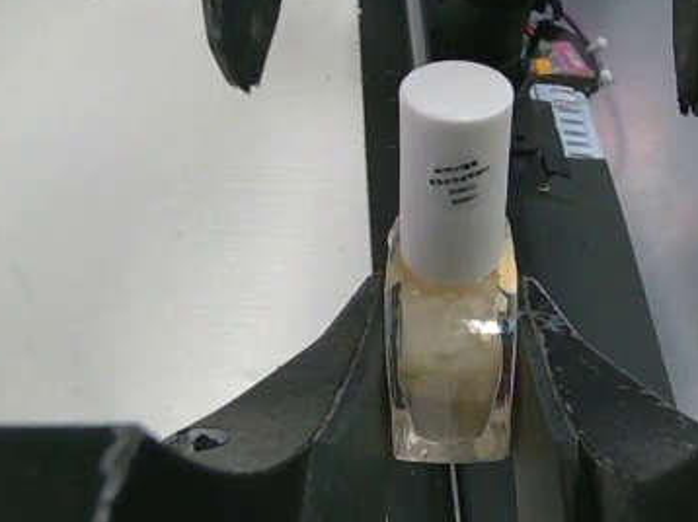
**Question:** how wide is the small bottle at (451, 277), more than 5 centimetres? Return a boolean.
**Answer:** False

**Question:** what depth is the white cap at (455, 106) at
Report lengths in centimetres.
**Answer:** 10.1 centimetres

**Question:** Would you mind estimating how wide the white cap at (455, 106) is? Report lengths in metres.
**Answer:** 0.015 metres

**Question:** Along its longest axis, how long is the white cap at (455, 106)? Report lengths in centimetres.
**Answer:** 3.3 centimetres

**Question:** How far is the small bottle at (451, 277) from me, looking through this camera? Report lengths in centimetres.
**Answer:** 11.5 centimetres

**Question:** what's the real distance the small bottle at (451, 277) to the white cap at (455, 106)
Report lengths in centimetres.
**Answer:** 2.8 centimetres

